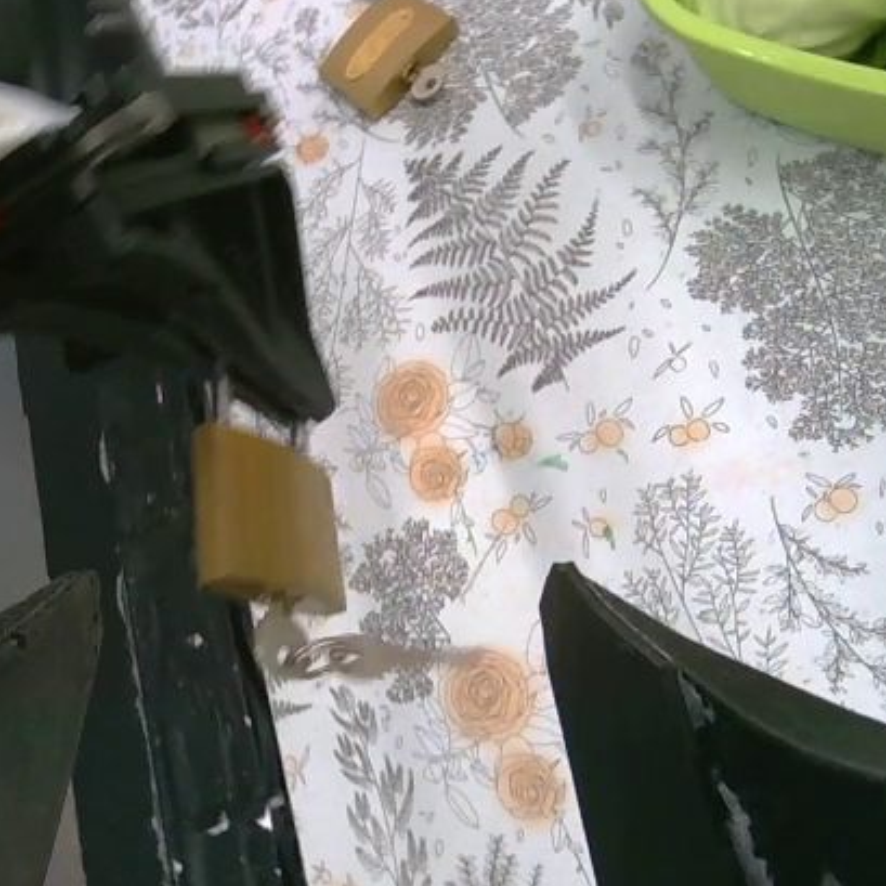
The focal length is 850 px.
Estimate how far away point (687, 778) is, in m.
0.090
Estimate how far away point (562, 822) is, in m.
0.349
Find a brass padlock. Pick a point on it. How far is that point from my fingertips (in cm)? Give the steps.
Where the fingertips would meet: at (322, 591), depth ≈ 14.9 cm
Brass padlock: at (404, 33), depth ≈ 46.1 cm
Forward = object depth - fingertip depth = 46.1 - 14.9 = 31.2 cm
Right of the fingertips ≈ 4.2 cm
Down from the fingertips ≈ -26.3 cm
Distance = sqrt(forward^2 + right^2 + down^2) = sqrt(31.2^2 + 4.2^2 + (-26.3)^2) = 41.0 cm
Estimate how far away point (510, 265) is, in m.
0.418
